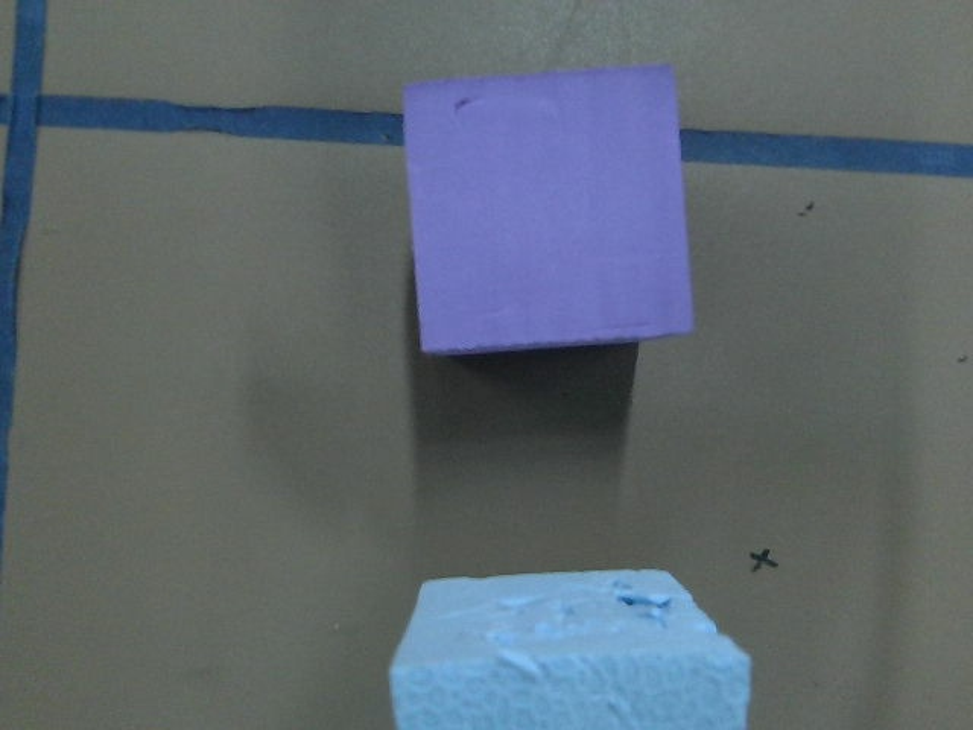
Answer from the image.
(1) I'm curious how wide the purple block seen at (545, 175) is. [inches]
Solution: ~2.3 inches.
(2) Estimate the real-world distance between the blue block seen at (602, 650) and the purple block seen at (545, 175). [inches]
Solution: ~3.8 inches.
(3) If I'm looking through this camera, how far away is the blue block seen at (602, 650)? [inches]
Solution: ~4.4 inches.
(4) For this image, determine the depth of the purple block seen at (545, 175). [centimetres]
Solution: ~15.4 centimetres.
